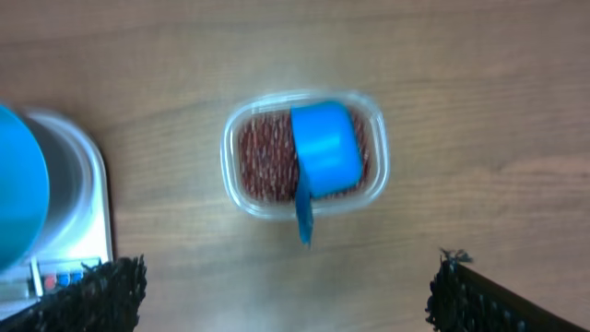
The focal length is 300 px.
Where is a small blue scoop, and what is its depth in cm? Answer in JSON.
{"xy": [326, 147], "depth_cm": 25.0}
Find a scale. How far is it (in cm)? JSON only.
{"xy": [50, 270], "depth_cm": 32.4}
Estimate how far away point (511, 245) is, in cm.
36.8
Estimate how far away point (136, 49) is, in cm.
35.4
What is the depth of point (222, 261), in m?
0.352
